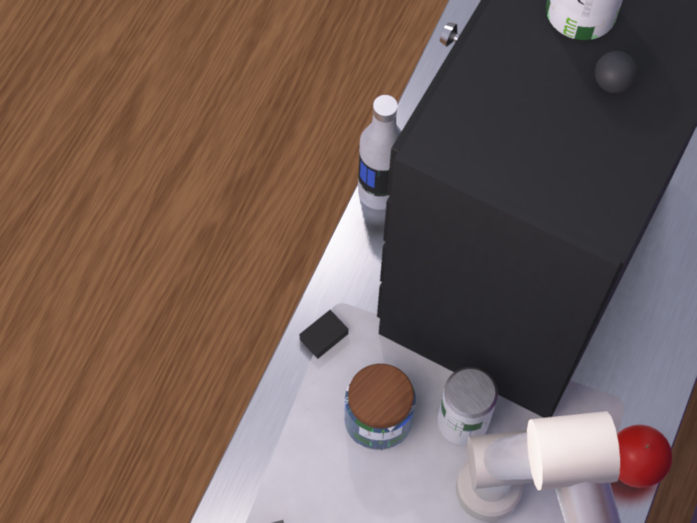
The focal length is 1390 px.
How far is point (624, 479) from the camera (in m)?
1.735
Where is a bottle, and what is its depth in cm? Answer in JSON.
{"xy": [377, 153], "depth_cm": 179.6}
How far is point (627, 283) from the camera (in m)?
1.890
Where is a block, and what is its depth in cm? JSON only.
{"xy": [324, 334], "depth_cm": 183.1}
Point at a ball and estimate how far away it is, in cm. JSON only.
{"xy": [616, 72], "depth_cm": 141.2}
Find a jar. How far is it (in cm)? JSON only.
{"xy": [379, 407], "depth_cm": 170.5}
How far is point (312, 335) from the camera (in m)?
1.830
